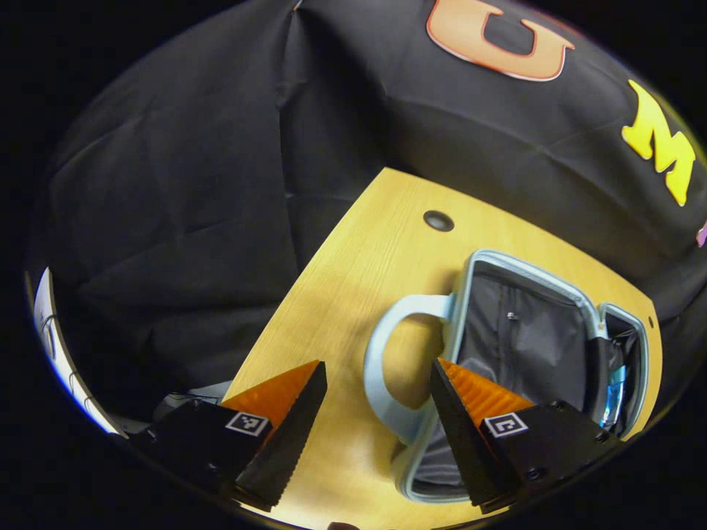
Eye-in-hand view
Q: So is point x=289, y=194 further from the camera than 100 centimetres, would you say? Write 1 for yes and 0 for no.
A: 0
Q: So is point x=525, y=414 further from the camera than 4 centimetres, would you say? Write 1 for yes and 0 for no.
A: 1
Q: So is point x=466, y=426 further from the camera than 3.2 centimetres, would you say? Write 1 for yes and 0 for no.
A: 1
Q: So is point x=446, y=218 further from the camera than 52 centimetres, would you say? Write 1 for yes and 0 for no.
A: 0
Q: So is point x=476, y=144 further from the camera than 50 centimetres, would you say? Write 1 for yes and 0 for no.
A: 0
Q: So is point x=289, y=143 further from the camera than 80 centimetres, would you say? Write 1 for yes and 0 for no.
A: 0
